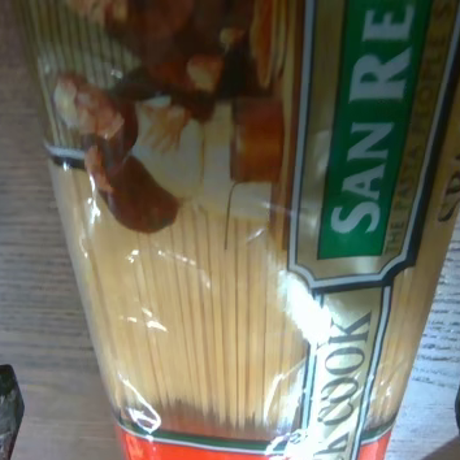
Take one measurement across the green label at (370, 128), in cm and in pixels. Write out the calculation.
Actual size ≈ 1.2 cm
Edge pixels: (334, 124), (405, 132)
Apparent size = √((405 − 334)² + (132 − 124)²) = 71 px
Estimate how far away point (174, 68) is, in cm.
6.5
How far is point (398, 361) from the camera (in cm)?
10.1
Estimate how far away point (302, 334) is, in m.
0.09
